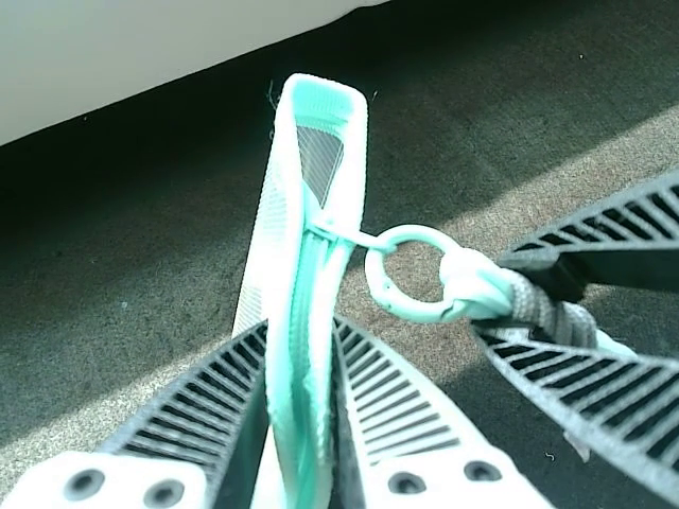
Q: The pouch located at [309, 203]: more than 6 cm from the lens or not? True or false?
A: true
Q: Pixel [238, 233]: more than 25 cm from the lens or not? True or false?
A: true
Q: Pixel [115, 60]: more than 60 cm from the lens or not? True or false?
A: false
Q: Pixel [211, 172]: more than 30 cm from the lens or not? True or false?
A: true
